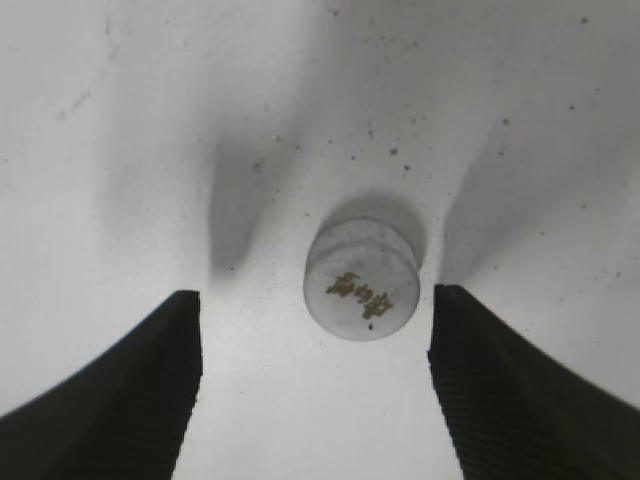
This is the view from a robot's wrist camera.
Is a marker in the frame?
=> nope
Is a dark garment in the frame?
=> nope
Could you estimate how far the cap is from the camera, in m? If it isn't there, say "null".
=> 0.112m
